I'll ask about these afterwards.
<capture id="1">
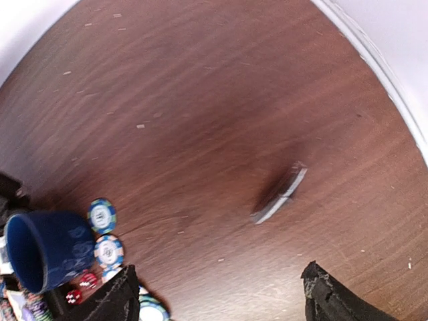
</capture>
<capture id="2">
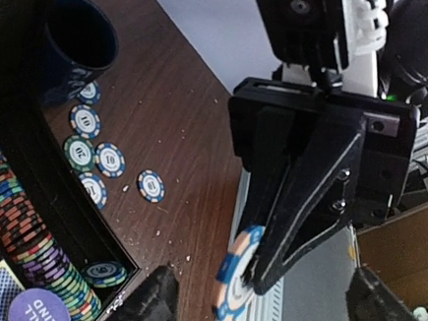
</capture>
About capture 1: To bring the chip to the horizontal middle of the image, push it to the right.
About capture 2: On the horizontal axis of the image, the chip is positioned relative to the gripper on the left.
